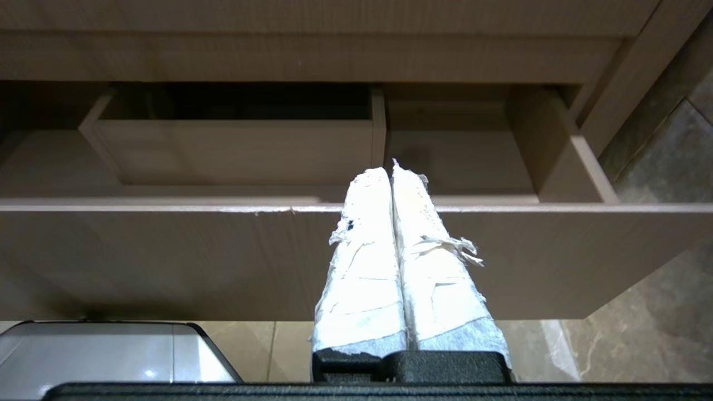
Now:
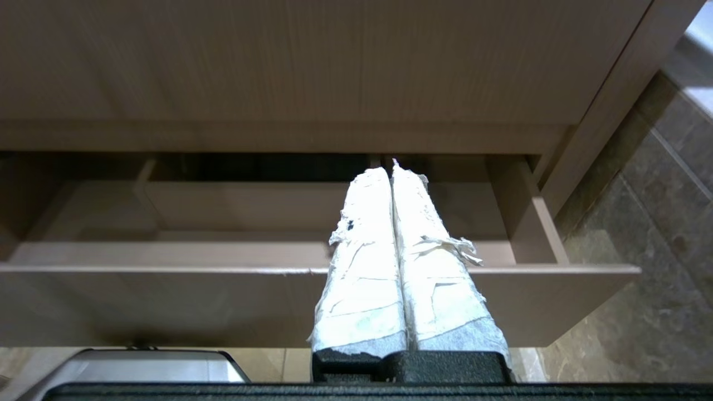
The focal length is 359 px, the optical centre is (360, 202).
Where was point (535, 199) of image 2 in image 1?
[573, 138]
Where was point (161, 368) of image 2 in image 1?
[117, 346]
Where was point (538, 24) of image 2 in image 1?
out of view
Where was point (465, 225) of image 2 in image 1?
[480, 178]
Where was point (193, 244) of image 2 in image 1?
[161, 200]
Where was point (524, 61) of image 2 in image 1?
out of view
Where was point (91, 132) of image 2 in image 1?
[18, 53]
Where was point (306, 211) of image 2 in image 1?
[294, 158]
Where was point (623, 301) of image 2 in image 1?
[685, 260]
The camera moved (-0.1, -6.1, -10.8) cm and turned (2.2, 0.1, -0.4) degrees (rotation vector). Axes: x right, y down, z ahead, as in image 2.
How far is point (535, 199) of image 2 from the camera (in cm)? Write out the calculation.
Same point in image 1: (573, 138)
Lens distortion: small
Corrected for the turn = (573, 138) rotated by (-2.2, -0.1, 0.4) degrees = (571, 154)
Shift in y = 154 - 199 = -45 px
Pixels from centre = 154 - 202 = -48 px
Depth = (focal length * move down - pixels from centre * move ahead) / shift = (359 * (-6.1) - (-48) * (-10.8)) / (-45) = (-2189.9 - 518.4) / (-45) = -2708.3 / (-45) = 60.2 cm
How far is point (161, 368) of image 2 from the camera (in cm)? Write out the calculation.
Same point in image 1: (117, 346)
Lens distortion: small
Corrected for the turn = (117, 346) rotated by (-2.2, -0.1, 0.4) degrees = (111, 361)
Shift in x = 111 - 161 = -50 px
Pixels from centre = 111 - 360 = -249 px
Depth = (focal length * move right - pixels from centre * move ahead) / shift = (359 * (-0.1) - (-249) * (-10.8)) / (-50) = (-35.9 - 2689.2) / (-50) = -2725.1 / (-50) = 54.5 cm
